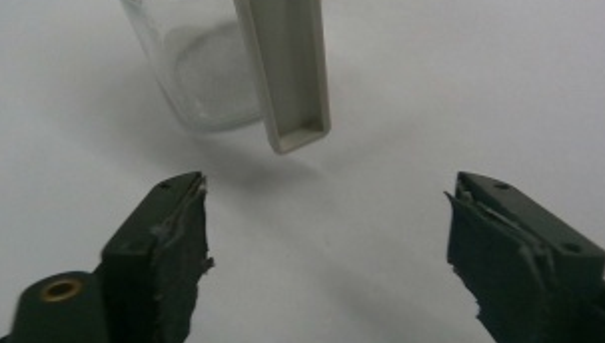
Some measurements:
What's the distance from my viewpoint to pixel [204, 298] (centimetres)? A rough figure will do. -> Looks like 15 cm.
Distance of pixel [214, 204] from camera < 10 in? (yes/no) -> Yes
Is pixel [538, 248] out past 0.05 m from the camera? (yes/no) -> Yes
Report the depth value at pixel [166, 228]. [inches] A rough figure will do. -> The depth is 3 in.
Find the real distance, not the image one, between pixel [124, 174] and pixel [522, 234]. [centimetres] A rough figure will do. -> 15 cm
